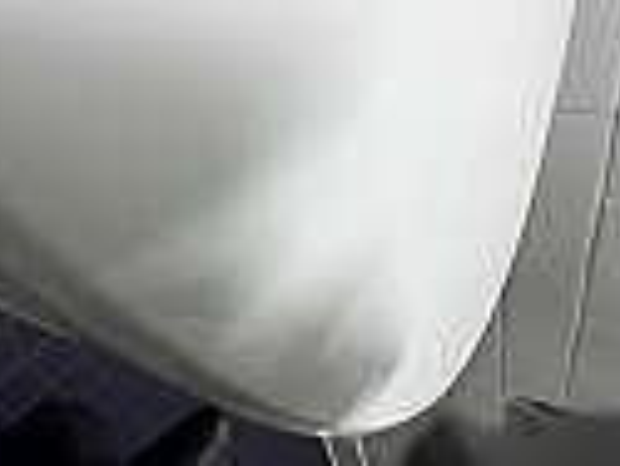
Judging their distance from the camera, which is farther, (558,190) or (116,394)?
(116,394)

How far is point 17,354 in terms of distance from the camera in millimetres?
491

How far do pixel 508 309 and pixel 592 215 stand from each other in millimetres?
165

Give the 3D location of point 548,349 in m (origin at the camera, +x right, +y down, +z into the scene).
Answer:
(0.285, 0.140, 0.539)

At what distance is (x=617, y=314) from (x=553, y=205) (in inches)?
5.50

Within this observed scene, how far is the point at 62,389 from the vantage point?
540 millimetres

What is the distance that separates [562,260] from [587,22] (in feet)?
0.744

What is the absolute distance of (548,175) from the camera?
0.417 meters

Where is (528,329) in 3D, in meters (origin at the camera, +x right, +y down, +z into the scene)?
(0.261, 0.116, 0.538)

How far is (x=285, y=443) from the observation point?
3.211ft

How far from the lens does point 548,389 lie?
0.577 m

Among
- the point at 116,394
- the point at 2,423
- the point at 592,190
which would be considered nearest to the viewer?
the point at 592,190

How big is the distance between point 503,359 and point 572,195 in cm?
26.9

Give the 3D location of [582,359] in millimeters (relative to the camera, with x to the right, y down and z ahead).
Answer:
(313, 146, 517)

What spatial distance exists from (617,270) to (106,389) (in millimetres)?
622

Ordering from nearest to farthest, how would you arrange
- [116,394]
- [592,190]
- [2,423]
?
[592,190] → [2,423] → [116,394]

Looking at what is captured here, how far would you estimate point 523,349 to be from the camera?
1.840ft

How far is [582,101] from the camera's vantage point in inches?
14.44

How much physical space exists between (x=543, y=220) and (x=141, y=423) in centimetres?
60.6

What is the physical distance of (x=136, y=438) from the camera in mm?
645

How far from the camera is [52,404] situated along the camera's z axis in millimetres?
533

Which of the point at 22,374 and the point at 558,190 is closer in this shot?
the point at 558,190

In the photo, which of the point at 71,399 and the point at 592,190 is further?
the point at 71,399
